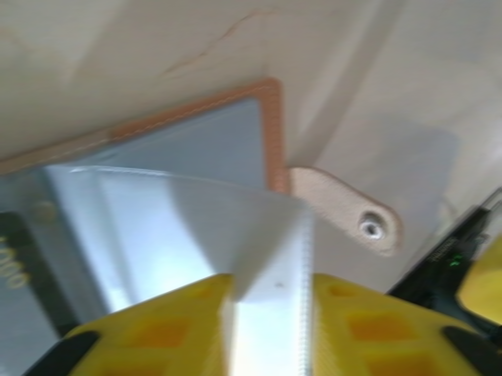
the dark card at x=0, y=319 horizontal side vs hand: left
